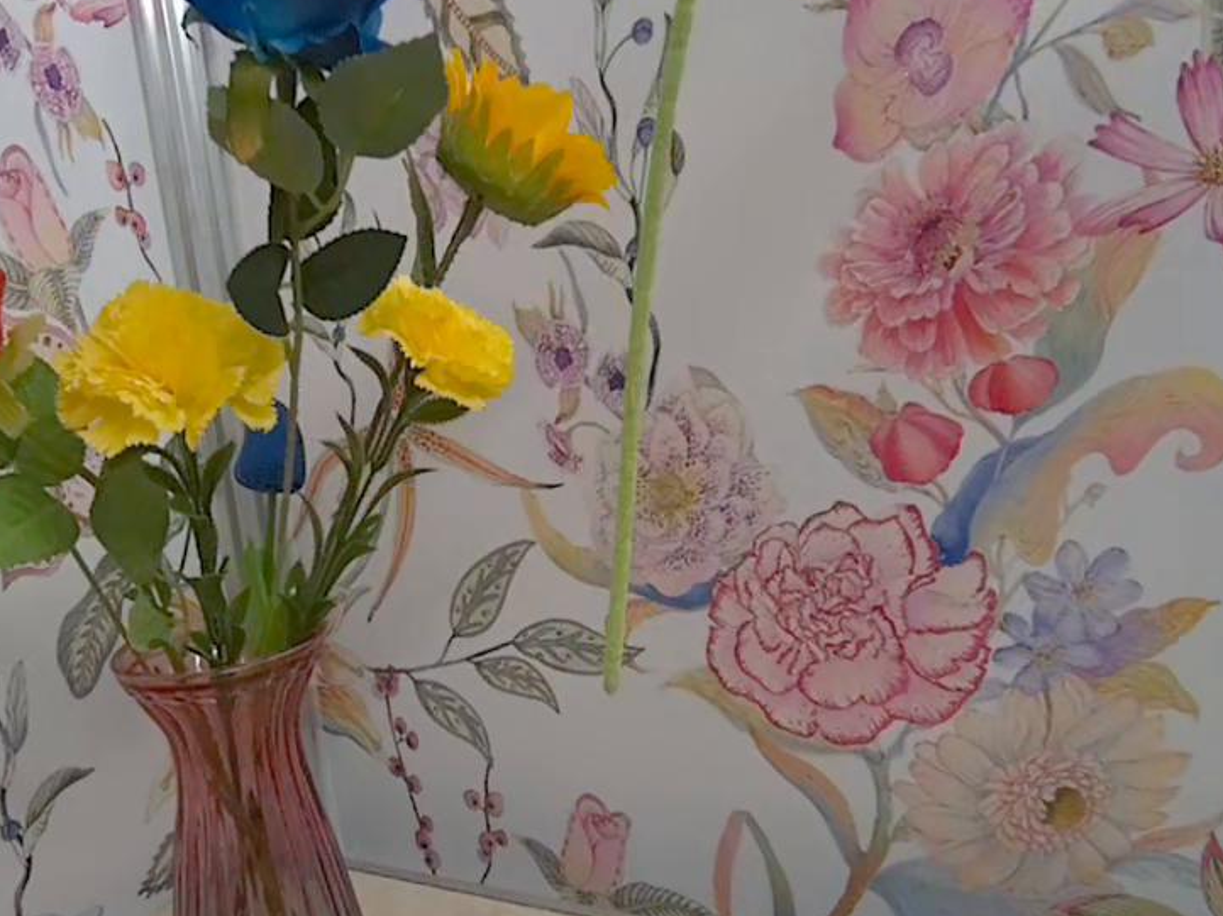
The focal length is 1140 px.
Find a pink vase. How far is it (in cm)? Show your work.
Position in the image: (265, 894)
Opposite edges: (173, 907), (347, 878)
Apparent size = √((347 − 173)² + (907 − 878)²) = 176 px
True size ≈ 8.1 cm
Distance = focal length × true size ÷ apparent size = 1140 × 8.1 ÷ 176 = 52.5 cm
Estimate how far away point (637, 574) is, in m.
0.698
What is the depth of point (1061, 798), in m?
0.599
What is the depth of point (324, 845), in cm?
53.7
